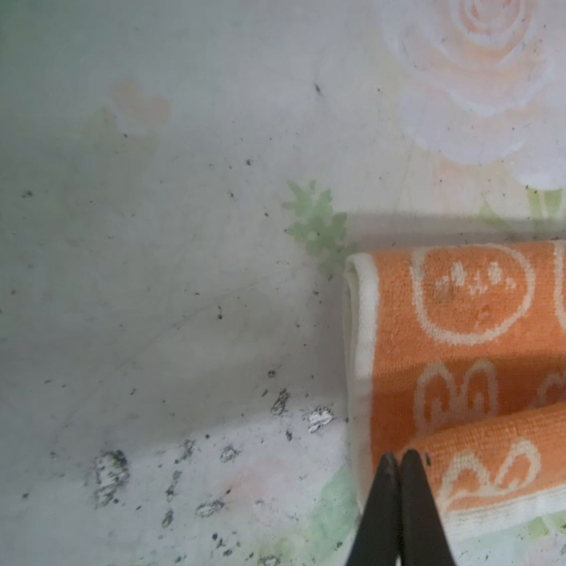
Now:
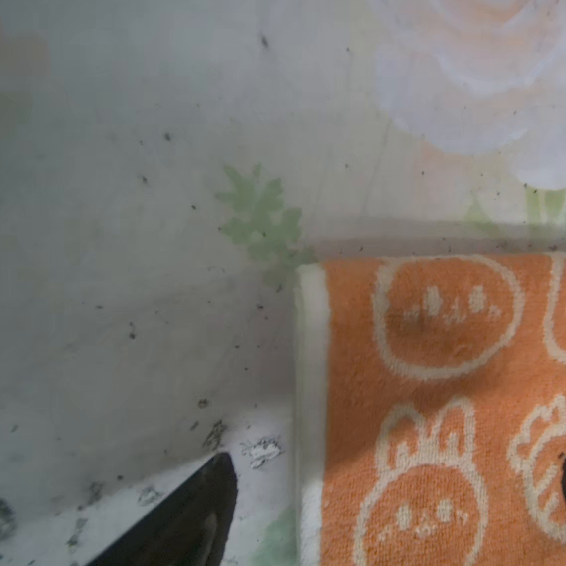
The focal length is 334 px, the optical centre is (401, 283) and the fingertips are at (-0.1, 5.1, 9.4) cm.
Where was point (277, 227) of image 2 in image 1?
[328, 228]
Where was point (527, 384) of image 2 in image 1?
[542, 353]
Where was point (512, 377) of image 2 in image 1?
[529, 346]
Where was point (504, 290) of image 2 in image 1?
[516, 266]
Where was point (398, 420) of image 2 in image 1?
[432, 377]
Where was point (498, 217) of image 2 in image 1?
[505, 214]
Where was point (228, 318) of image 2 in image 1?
[291, 302]
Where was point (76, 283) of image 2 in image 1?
[181, 275]
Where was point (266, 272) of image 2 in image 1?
[320, 264]
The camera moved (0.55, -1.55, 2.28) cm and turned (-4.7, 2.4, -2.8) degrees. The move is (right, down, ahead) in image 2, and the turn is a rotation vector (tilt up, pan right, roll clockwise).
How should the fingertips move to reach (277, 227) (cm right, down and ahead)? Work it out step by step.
In image 1: (328, 228)
Lens distortion: small
With the camera's turn undone = (328, 228) rotated by (4.7, -2.4, 2.8) degrees = (315, 195)
Disparity in x = 315 - 277 = 38 px
Pixels from centre = 315 - 401 = -86 px
Depth = (focal length × move right - pixels from centre × move ahead) / disparity = (334 × 0.55 - (-86) × 2.28) / 38 = (183.7 - (-196.08)) / 38 = 379.78 / 38 = 10.0 cm
Right of the camera = (x - centre x) × depth / focal length = (277 - 401) × 10.0 / 334 = -3.7 cm
Down from the camera = (y - centre y) × depth / focal length = (227 - 283) × 10.0 / 334 = -1.7 cm
From the fingertips = (right, down, depth) - fingertips = (-3.7, -1.7, 10.0) - (-0.1, 5.1, 9.4) = (-3.6, -6.8, 0.6) cm
Between the fingers? no
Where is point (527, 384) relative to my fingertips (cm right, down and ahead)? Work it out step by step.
In image 1: (542, 353)
Lens distortion: small
With the camera's turn undone = (542, 353) rotated by (4.7, -2.4, 2.8) degrees = (521, 330)
Disparity in y = 330 - 384 = -54 px
Pixels from centre = 330 - 283 = 47 px
Depth = (focal length × move down - pixels from centre × move ahead) / disparity = (334 × (-1.55) - 47 × 2.28) / (-54) = (-517.7 - 107.16) / (-54) = -624.86 / (-54) = 11.6 cm
Right of the camera ≈ 4.4 cm
Down from the camera ≈ 3.3 cm
From the fingertips = (right, down, depth) - fingertips = (4.4, 3.3, 11.6) - (-0.1, 5.1, 9.4) = (4.5, -1.8, 2.2) cm
Between the fingers? no
